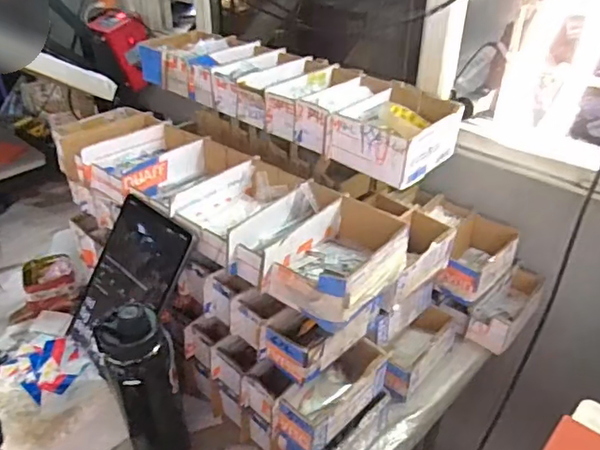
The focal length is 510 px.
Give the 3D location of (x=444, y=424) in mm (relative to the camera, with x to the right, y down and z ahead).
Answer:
(364, 502, 1289)

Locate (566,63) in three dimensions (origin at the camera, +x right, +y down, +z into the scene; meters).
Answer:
(0.665, -0.402, 1.285)

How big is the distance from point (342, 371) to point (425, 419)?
0.182 m

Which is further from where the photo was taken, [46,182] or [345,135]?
[46,182]

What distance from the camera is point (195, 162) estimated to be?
0.864m

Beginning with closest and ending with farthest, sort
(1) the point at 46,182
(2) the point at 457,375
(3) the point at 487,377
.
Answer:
(2) the point at 457,375 → (3) the point at 487,377 → (1) the point at 46,182

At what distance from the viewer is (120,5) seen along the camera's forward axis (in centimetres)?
164.9

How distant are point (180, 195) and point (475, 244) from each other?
57.1 cm

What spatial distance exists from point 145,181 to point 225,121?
25.7 cm

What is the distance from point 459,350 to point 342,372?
26.9 centimetres

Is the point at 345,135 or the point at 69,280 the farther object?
the point at 69,280

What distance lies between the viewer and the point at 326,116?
2.442 feet

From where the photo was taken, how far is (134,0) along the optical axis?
163.8 cm

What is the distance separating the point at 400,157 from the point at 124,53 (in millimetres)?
1174

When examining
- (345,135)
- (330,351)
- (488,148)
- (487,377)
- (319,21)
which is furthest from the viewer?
(319,21)

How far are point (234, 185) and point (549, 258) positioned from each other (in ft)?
1.954

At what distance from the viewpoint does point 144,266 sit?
73.2cm

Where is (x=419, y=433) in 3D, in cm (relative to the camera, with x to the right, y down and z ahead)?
(18.6, 32.5, 79.4)

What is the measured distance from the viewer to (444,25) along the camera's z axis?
90.7cm

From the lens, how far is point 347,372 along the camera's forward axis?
0.730 m

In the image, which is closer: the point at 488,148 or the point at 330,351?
the point at 330,351

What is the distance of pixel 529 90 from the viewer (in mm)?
1362

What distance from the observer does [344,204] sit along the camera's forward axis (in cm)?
72.6
